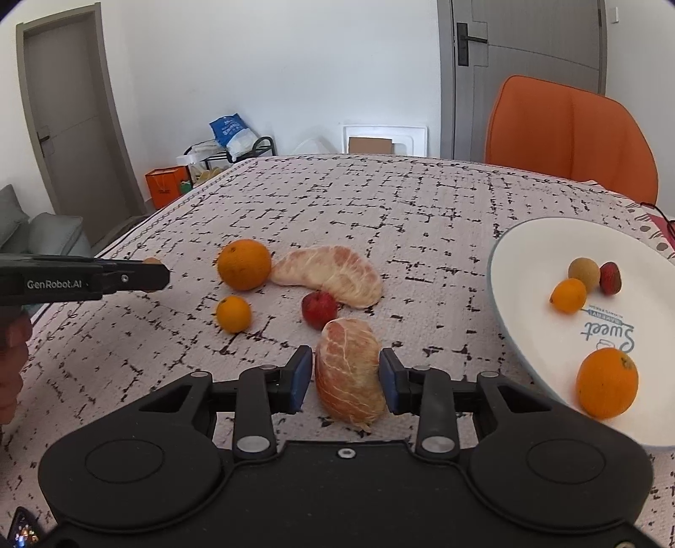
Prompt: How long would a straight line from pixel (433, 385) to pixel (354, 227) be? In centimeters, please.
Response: roughly 21.9 cm

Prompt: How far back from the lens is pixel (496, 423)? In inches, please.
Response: roughly 2.4 in

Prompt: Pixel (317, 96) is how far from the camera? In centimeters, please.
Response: roughly 155.7 cm

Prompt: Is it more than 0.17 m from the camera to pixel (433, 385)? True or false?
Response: false

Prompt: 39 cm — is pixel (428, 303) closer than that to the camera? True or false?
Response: true

